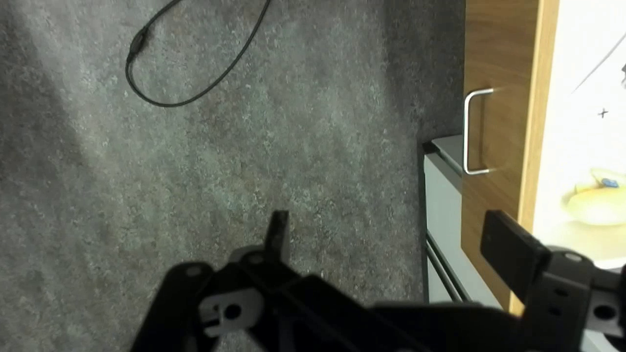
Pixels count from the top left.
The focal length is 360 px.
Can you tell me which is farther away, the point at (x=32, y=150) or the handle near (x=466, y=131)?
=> point at (x=32, y=150)
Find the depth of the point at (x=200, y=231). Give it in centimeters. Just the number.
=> 146.0
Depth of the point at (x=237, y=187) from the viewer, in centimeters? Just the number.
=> 138.2
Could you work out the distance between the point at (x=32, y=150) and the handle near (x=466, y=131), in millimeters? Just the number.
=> 1469
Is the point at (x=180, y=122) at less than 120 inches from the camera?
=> Yes.
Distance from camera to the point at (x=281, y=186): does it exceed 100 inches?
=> No.
